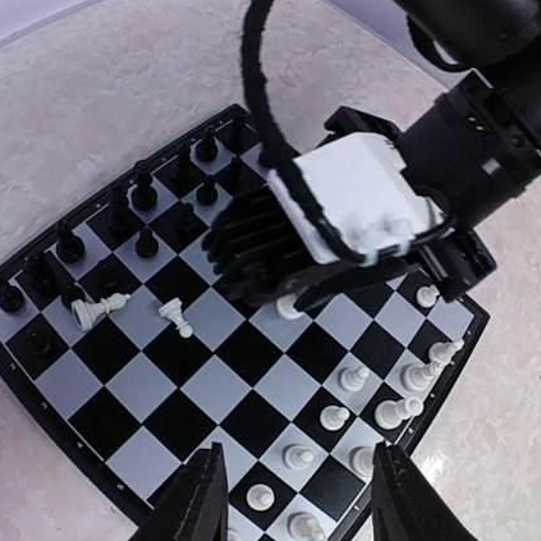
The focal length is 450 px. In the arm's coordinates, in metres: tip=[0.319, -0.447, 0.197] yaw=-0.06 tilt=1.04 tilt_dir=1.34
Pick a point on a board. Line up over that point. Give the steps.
Board: at (131, 395)
Going straight down, the gripper lands at: (217, 483)
Error right in the picture ≈ -0.055 m
Error up in the picture ≈ 0.049 m
Picture right, in the arm's axes = (cos(yaw), sin(yaw)) = (cos(-0.06), sin(-0.06)) = (0.998, -0.060)
Picture up, in the arm's axes = (-sin(yaw), cos(yaw)) = (0.060, 0.998)
Move = error right × picture right + error up × picture up = -0.055 × (0.998, -0.060) + 0.049 × (0.060, 0.998) = (-0.052, 0.052) m
Target = tip + move = (0.319, -0.447) + (-0.052, 0.052) = (0.267, -0.395) m
Distance to move = √((-0.052)² + 0.052²) = 0.074 m
Lined up already (within 0.02 m)? 0.074 ≥ 0.02, so no
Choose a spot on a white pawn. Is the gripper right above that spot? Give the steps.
White pawn: at (389, 415)
Going straight down, the gripper lands at: (217, 483)
Error right in the picture ≈ 0.104 m
Error up in the picture ≈ 0.041 m
Picture right, in the arm's axes = (cos(yaw), sin(yaw)) = (cos(-0.06), sin(-0.06)) = (0.998, -0.060)
Picture up, in the arm's axes = (-sin(yaw), cos(yaw)) = (0.060, 0.998)
Move = error right × picture right + error up × picture up = 0.104 × (0.998, -0.060) + 0.041 × (0.060, 0.998) = (0.106, 0.035) m
Target = tip + move = (0.319, -0.447) + (0.106, 0.035) = (0.425, -0.412) m
Distance to move = √(0.106² + 0.035²) = 0.112 m
Lined up (within 0.02 m)? 0.112 ≥ 0.02, so no
